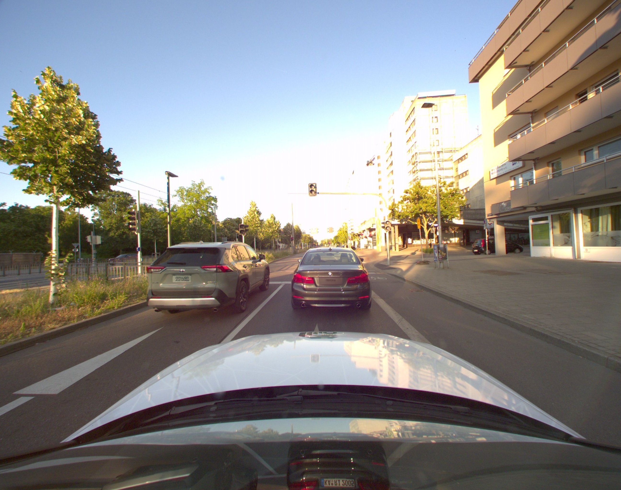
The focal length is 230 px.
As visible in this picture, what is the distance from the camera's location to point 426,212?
31.8 m

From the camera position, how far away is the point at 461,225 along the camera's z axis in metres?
37.9

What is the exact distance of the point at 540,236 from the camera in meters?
14.1

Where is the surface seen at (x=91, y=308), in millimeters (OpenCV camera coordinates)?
(-4814, 1387, 5018)

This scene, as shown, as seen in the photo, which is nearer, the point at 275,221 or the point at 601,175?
the point at 601,175

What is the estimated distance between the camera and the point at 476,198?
46514 millimetres

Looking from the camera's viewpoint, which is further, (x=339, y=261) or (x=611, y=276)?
(x=611, y=276)

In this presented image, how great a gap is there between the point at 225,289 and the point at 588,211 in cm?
1722

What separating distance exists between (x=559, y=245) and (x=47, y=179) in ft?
72.1

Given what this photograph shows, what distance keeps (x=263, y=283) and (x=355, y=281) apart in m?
4.04

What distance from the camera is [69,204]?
21.7ft

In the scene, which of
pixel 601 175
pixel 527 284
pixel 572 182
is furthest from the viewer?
pixel 572 182

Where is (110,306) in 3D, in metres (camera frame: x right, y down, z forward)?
(-4.96, 1.51, 5.63)

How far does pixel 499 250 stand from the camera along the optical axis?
17413mm

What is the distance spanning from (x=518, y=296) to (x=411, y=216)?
3248 cm

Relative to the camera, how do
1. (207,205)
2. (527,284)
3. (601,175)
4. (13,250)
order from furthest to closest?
1. (207,205)
2. (13,250)
3. (601,175)
4. (527,284)

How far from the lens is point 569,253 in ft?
40.6

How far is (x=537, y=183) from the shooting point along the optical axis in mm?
12036

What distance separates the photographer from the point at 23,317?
187 inches

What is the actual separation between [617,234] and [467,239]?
35.9 m

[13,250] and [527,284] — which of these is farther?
[13,250]

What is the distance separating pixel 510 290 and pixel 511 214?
42.3 ft

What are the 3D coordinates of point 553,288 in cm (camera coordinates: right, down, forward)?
(635, 118, 619)
